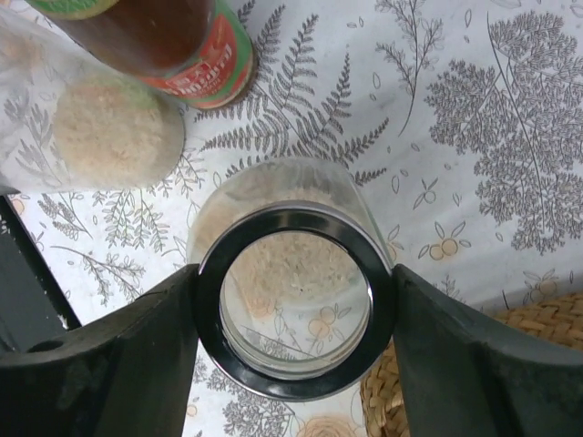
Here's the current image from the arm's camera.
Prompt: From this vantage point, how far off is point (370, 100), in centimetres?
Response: The camera is 22.4 centimetres from point (370, 100).

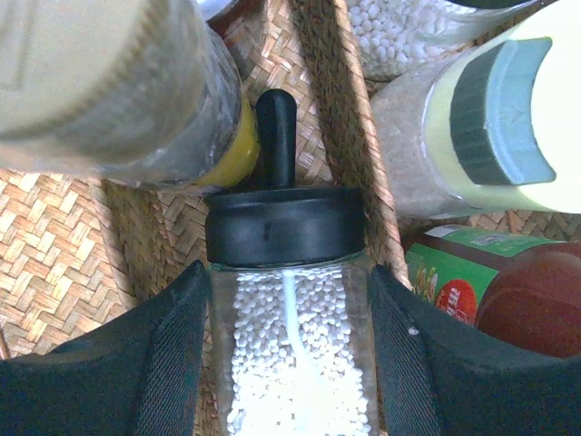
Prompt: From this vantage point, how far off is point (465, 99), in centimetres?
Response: The camera is 9.5 centimetres from point (465, 99).

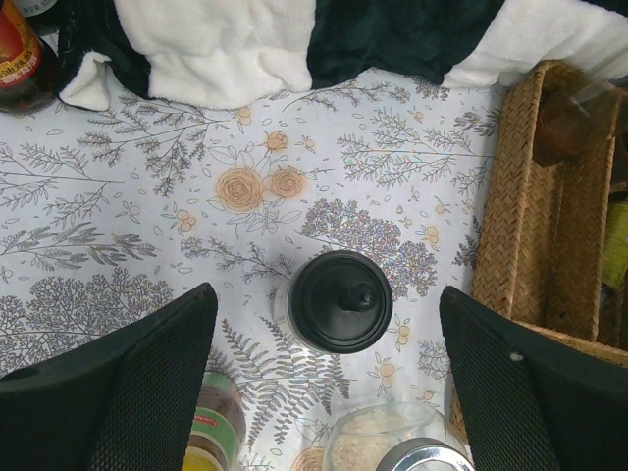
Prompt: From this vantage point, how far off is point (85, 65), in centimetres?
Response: The camera is 30.6 centimetres from point (85, 65).

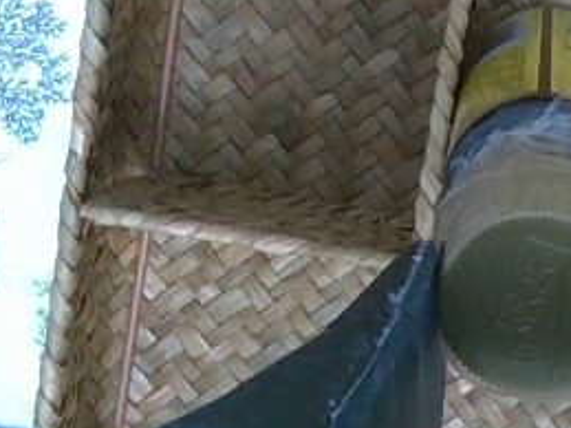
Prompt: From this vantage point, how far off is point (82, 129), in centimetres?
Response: The camera is 23.5 centimetres from point (82, 129).

